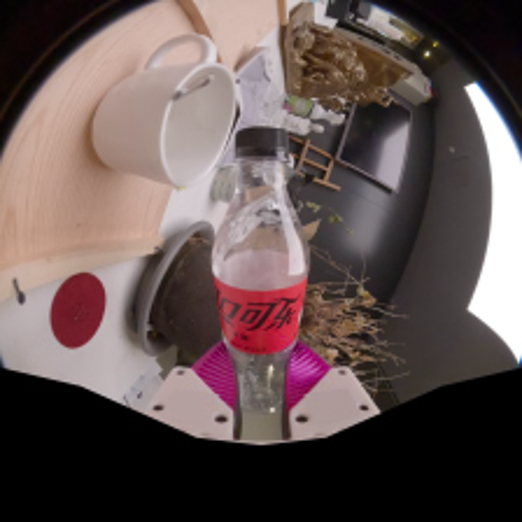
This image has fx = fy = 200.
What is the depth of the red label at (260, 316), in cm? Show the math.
Real span ≈ 4.1 cm
Edges: (219, 315), (298, 317)
Span in the image = √((298 − 219)² + (317 − 315)²) = 79 px
Depth = focal length × real span ÷ span in the image = 200 × 4.1 ÷ 79 = 10.4 cm
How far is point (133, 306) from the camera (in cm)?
25.4
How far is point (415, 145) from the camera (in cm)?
185.7
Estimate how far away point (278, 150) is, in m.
0.08
